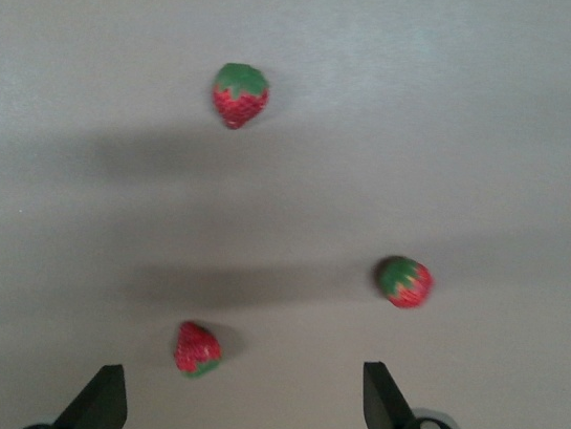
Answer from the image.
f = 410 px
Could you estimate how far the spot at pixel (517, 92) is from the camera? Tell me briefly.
The distance from the camera to the spot at pixel (517, 92) is 24.8 centimeters.
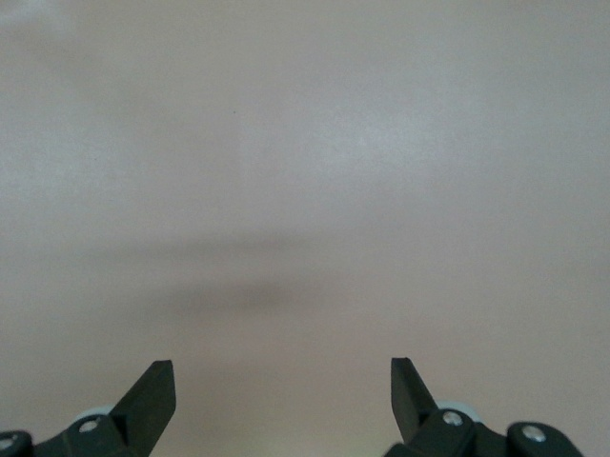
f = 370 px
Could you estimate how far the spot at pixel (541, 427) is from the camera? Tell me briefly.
The distance from the camera to the spot at pixel (541, 427) is 9.6 centimeters.
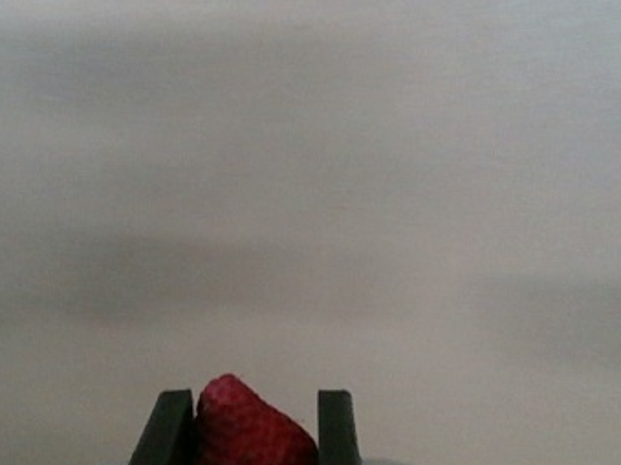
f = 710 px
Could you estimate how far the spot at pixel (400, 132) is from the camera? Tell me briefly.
The distance from the camera to the spot at pixel (400, 132) is 27.3 centimeters.
